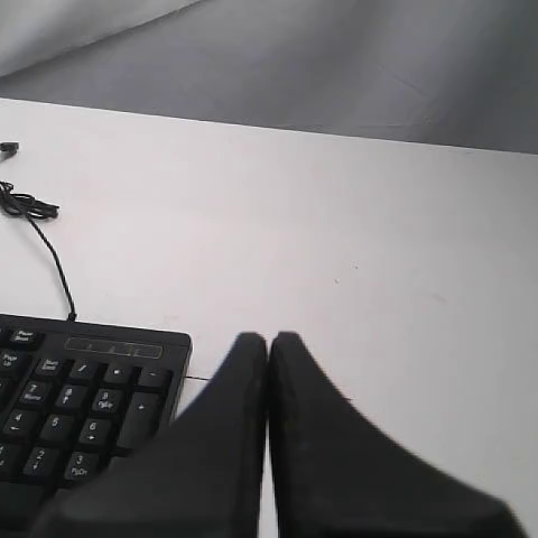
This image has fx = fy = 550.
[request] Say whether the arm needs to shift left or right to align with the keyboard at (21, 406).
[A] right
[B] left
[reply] [B] left
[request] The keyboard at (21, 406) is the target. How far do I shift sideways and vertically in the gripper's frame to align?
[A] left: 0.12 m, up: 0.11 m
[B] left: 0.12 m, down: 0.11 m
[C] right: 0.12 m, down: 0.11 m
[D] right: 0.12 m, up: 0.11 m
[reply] [B] left: 0.12 m, down: 0.11 m
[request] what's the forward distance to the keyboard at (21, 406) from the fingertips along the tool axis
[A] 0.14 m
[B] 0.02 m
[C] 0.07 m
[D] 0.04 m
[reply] [A] 0.14 m
